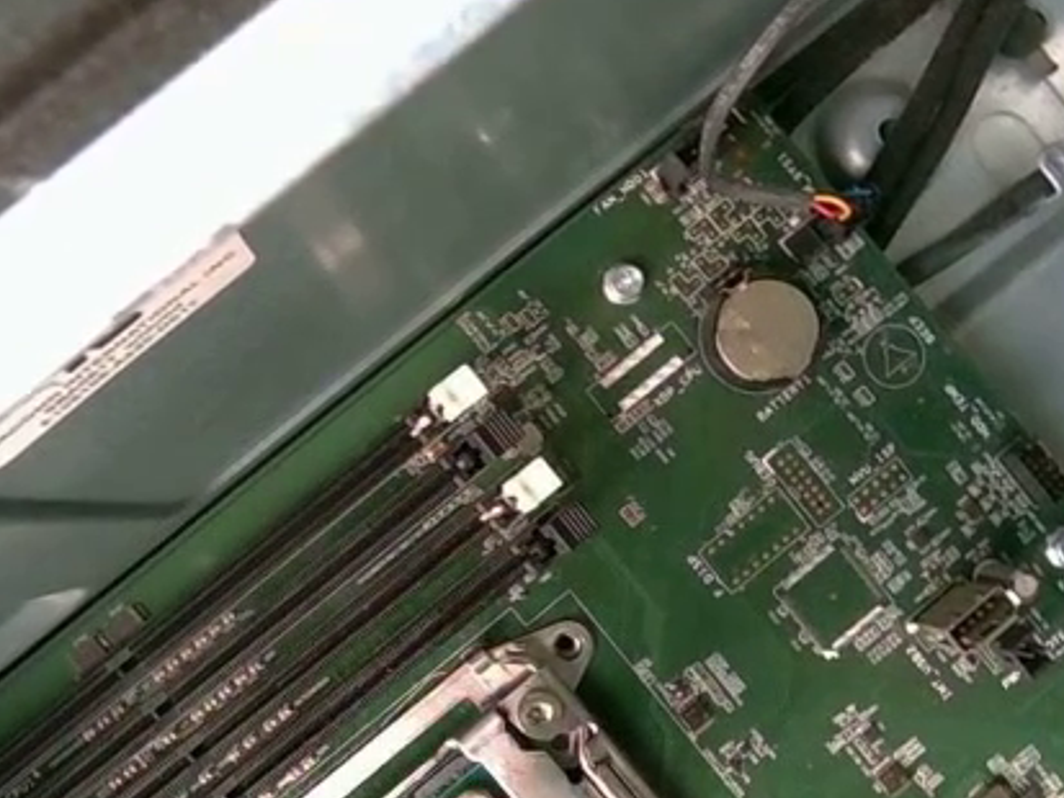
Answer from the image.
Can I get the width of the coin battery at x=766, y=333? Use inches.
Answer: 0.8 inches.
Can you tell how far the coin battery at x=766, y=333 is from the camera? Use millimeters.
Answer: 190 millimeters.
